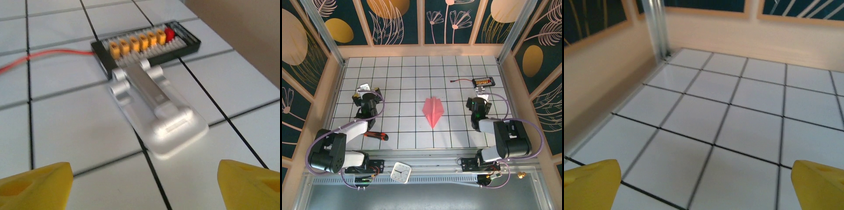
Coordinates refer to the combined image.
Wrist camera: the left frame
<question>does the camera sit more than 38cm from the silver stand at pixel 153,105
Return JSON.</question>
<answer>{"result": false}</answer>
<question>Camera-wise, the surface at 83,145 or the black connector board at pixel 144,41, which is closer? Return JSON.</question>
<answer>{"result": "surface at 83,145"}</answer>
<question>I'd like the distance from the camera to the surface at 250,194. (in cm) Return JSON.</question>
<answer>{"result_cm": 6.6}</answer>
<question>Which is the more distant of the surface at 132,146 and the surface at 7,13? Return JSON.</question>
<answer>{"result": "surface at 7,13"}</answer>
